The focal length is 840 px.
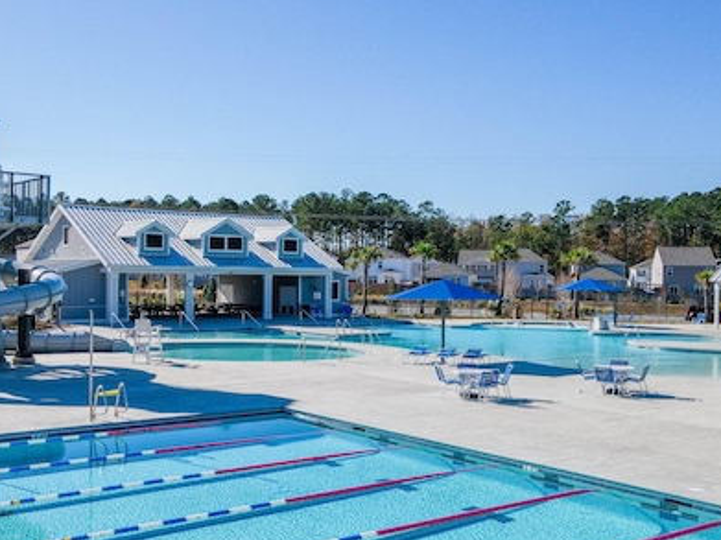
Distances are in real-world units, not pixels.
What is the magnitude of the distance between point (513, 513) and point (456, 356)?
14395 mm

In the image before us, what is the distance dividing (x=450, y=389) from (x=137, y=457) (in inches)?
312

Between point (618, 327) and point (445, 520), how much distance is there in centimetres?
3363

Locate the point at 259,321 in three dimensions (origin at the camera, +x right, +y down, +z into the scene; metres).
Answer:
(-4.86, 2.48, 40.24)

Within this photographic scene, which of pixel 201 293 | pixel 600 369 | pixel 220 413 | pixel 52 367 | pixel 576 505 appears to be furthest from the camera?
pixel 201 293

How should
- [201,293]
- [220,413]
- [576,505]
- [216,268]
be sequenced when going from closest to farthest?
[576,505] → [220,413] → [216,268] → [201,293]

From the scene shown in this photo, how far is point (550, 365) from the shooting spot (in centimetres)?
2435

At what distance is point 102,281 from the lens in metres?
37.8

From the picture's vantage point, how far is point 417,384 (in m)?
19.4

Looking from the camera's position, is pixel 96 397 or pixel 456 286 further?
pixel 456 286

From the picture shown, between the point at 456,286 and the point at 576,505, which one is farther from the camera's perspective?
the point at 456,286

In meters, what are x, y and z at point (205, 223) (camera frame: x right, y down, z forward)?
(-7.83, -2.32, 42.47)

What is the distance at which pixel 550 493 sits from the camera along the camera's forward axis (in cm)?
1088

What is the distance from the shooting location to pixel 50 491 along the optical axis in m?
11.0

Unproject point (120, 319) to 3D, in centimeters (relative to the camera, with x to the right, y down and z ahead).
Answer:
(-1017, 212, 3546)

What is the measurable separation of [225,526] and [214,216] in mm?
36798

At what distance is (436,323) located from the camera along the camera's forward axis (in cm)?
4384

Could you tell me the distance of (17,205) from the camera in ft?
67.1

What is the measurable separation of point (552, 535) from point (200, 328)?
2788 cm

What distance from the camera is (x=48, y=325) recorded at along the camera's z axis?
1322 inches

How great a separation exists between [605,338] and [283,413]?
24.7 meters

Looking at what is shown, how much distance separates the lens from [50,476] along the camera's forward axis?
11.6 m

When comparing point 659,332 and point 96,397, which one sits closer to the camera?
point 96,397
